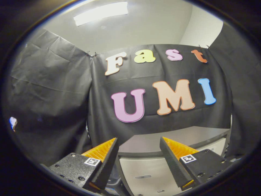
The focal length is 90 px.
Input: Please report the distance between the lens and pixel x=156, y=118.
Output: 0.640 m
Input: Range to pixel x=139, y=125?
Output: 0.680 m
Input: Distance of pixel x=156, y=118 relative to pixel x=175, y=96?
Output: 0.244 m
Input: From this vantage point, how far off is pixel x=178, y=100?
Output: 0.608 m
Input: What is the distance between the camera and pixel x=169, y=94?
Output: 0.637 m
Input: Compute the depth of pixel x=175, y=96 in camera coordinates.
Output: 0.622 m
